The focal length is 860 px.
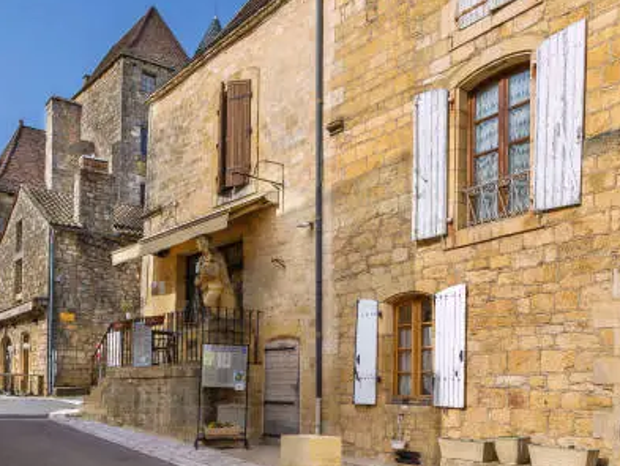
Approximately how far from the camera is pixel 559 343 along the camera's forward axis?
739 centimetres

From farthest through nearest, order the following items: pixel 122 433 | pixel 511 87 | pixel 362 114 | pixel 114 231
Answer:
pixel 114 231 → pixel 122 433 → pixel 362 114 → pixel 511 87

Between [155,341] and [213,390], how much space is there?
2070 mm

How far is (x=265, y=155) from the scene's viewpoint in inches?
490

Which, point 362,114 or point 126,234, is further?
point 126,234

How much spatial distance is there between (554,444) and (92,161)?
63.6 ft

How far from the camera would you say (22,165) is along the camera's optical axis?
2983cm

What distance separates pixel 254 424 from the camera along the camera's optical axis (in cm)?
1231

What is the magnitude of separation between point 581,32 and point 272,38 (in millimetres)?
6050

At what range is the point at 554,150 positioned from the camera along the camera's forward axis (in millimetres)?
7495

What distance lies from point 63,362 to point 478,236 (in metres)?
17.0

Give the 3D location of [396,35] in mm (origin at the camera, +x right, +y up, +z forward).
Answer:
(1006, 2287, 9883)

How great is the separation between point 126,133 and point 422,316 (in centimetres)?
1774

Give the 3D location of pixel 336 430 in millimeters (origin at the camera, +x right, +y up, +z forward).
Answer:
(323, -2372, 10453)

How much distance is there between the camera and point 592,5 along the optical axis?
23.9 feet

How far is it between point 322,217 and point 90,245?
1414cm

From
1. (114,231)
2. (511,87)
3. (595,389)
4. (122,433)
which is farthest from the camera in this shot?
(114,231)

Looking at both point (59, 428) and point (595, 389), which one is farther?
point (59, 428)

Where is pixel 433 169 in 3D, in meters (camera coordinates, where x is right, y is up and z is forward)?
(1.29, 0.66, 9.00)

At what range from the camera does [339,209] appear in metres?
10.7

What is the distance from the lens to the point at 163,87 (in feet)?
51.6

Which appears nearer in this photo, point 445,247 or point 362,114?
point 445,247

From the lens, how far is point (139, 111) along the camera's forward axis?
25827 mm
